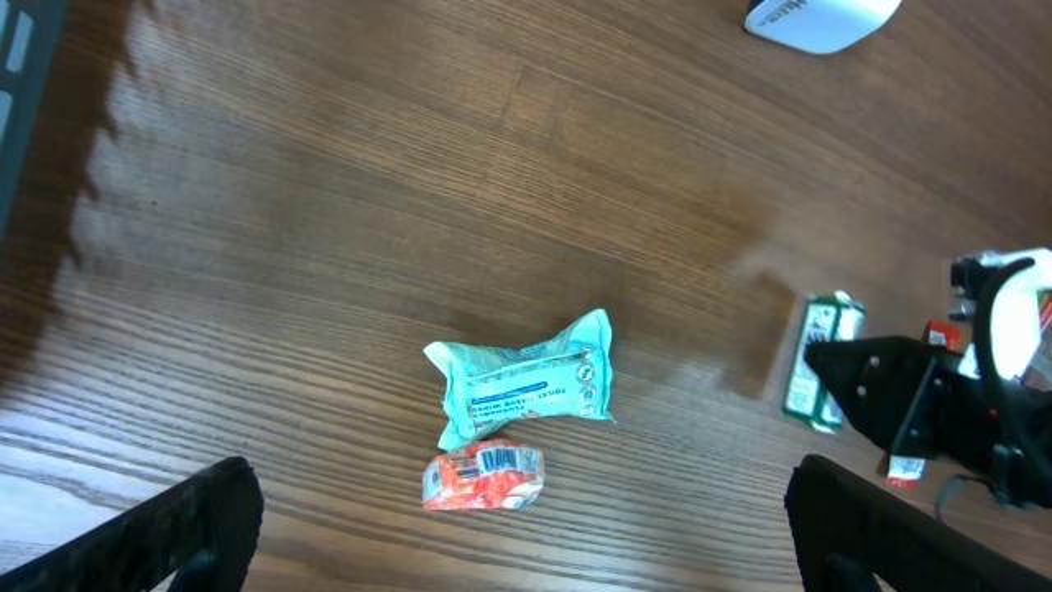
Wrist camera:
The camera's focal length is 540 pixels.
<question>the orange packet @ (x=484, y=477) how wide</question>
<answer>About 4.1 cm.</answer>
